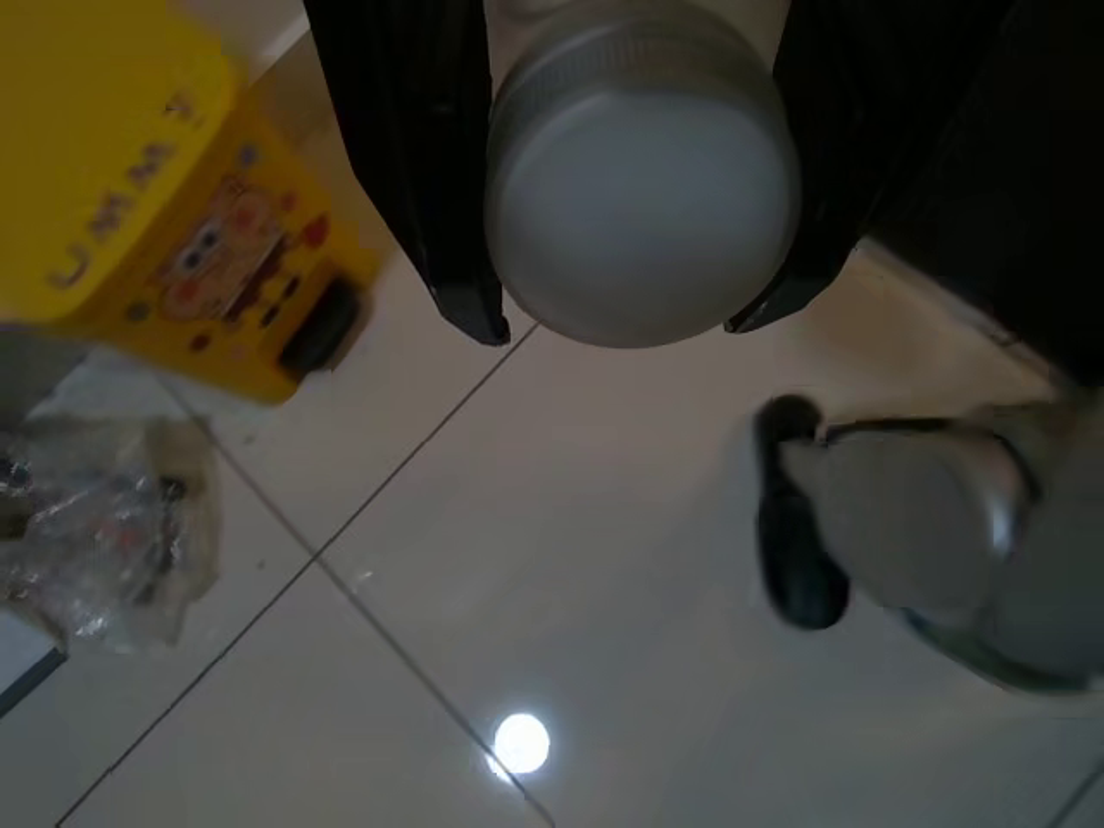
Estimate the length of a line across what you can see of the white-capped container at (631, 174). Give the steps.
Physical size ~ 3.4 cm
Endpoints: (487, 174), (799, 174)
Size in pixels = 799 - 487 = 312 px
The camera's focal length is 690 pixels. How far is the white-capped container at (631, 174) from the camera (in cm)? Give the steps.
Distance from the camera = focal length * physical size / size in pixels = 690 * 3.4 / 312 = 7.5 cm
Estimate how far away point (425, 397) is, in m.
0.65
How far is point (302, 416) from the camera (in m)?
0.67
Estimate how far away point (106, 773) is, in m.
0.61
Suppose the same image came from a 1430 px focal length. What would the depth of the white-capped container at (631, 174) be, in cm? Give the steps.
Distance from the camera = focal length * physical size / size in pixels = 1430 * 3.4 / 312 = 15.6 cm
